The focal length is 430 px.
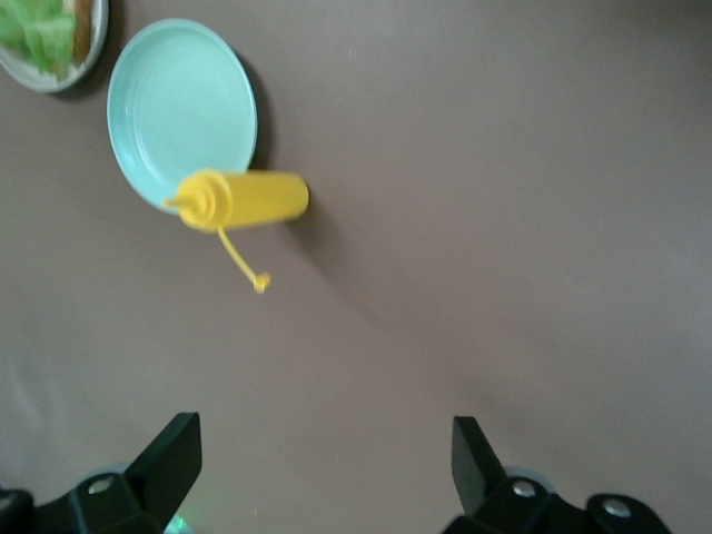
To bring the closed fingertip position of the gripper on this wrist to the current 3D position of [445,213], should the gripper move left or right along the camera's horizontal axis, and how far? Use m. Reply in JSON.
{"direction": "right", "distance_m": 0.094}

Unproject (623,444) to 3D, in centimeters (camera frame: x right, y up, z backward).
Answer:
(24.9, -16.5, -40.1)

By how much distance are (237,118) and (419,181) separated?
20.6 centimetres

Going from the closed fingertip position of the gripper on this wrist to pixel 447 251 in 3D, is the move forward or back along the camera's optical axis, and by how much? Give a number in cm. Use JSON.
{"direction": "forward", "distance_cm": 25.5}

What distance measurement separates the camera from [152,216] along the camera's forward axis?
53.5 centimetres

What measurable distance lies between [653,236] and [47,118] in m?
0.709

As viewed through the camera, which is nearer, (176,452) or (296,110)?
(176,452)

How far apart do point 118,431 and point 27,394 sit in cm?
19.4

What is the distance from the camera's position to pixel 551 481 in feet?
1.414

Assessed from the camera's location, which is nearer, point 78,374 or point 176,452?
point 176,452

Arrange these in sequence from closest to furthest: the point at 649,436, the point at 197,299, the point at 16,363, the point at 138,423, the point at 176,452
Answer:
the point at 176,452 → the point at 649,436 → the point at 197,299 → the point at 138,423 → the point at 16,363

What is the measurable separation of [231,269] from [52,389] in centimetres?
41.6

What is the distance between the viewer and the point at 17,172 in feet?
1.972

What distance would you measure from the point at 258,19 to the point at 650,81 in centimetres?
36.3

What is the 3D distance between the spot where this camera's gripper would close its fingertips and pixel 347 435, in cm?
36.5

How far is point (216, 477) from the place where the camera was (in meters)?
0.591

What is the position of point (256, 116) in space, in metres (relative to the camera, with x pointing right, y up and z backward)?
(-0.103, 0.154, -0.433)

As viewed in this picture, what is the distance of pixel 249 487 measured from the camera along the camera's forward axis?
1.883ft

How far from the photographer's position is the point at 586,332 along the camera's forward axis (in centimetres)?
39.2

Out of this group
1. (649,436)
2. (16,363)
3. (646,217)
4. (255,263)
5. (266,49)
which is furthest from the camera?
(16,363)

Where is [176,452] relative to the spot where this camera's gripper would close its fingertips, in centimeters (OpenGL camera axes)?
(-4.5, 0.4, 3.4)

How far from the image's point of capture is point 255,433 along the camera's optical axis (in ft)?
1.805

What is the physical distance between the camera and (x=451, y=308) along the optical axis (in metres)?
0.429

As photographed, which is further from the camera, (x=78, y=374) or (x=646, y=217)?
(x=78, y=374)

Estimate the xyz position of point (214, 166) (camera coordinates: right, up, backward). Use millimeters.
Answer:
(-163, 116, -482)

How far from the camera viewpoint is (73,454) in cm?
68.8

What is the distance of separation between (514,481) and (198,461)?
0.102m
